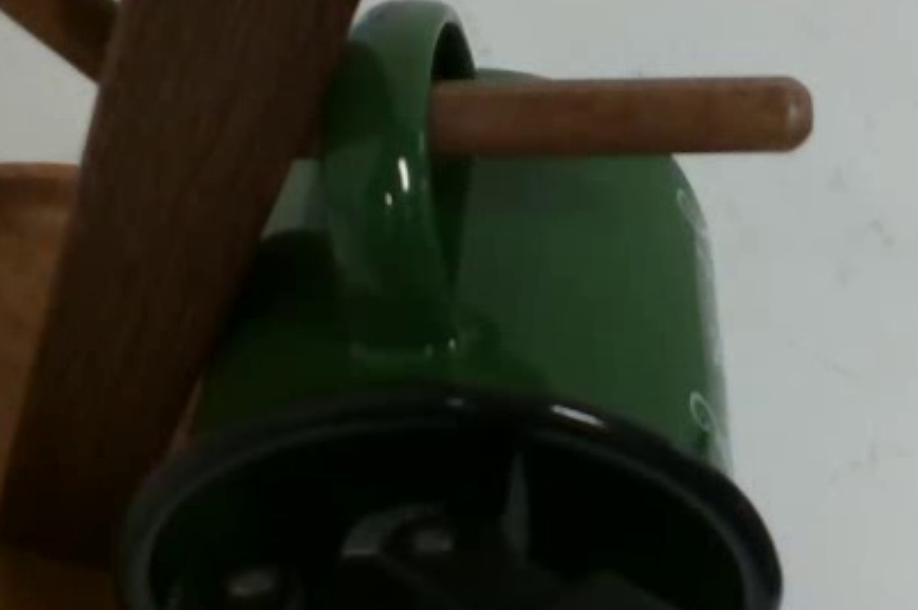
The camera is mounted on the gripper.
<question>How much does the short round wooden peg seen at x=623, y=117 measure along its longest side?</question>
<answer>about 4.4 centimeters</answer>
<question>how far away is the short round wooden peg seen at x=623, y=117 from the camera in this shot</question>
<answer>about 16.1 centimeters</answer>
